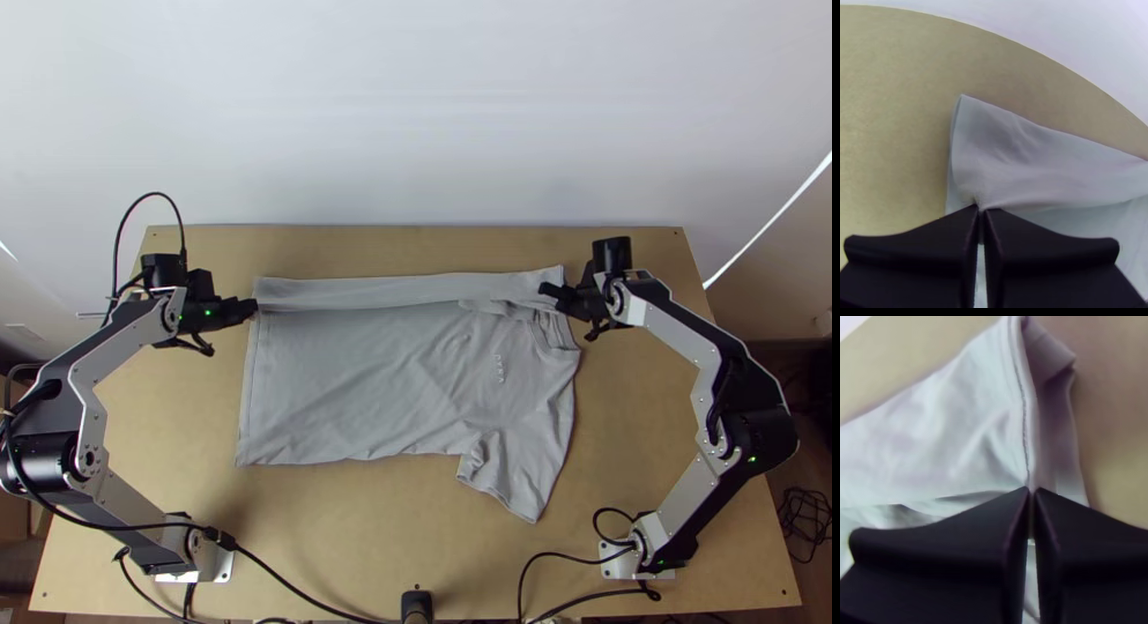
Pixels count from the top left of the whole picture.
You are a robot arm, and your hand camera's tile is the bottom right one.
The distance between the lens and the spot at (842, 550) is 8 inches.
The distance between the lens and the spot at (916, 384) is 7 inches.
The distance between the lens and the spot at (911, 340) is 8 inches.
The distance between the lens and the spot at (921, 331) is 8 inches.
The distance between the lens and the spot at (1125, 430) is 5 inches.
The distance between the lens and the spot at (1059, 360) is 5 inches.
